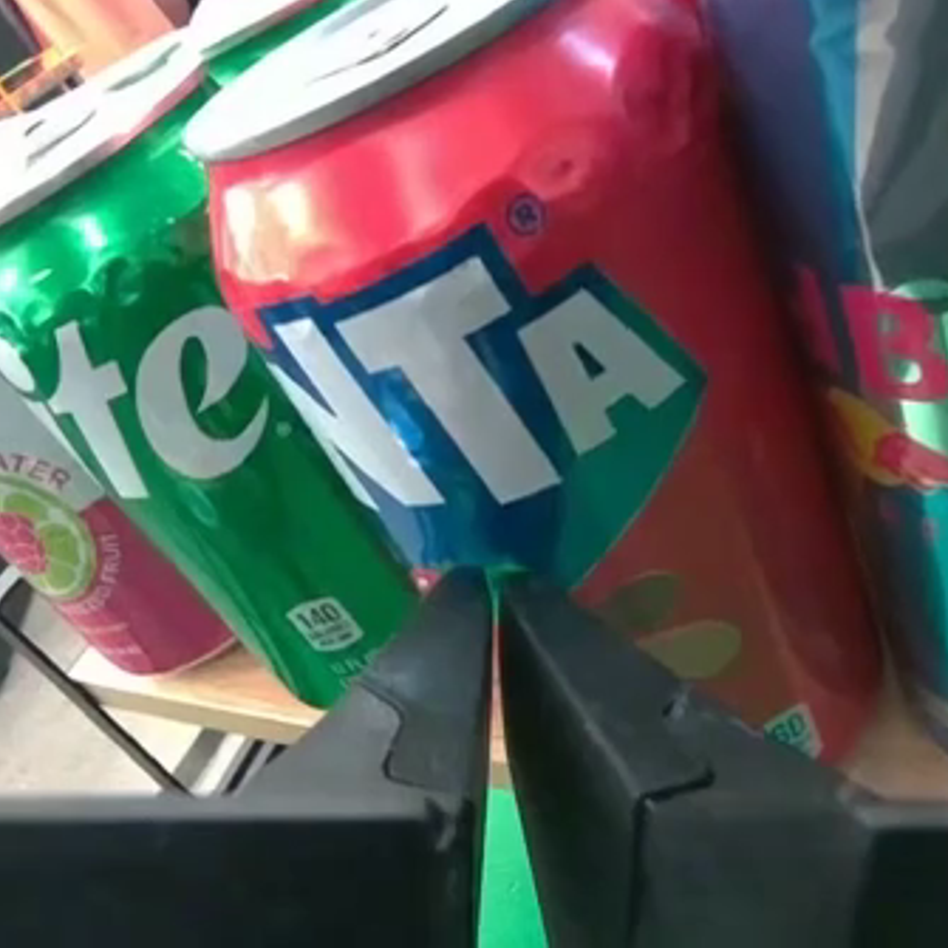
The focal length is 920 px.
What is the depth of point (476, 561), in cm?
11.0
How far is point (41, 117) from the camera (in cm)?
15.6
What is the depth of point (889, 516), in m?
0.107
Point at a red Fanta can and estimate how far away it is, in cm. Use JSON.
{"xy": [493, 281], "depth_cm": 8.7}
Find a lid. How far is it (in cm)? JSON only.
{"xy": [58, 140], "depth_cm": 14.1}
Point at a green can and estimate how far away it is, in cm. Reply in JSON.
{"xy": [72, 230], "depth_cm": 13.2}
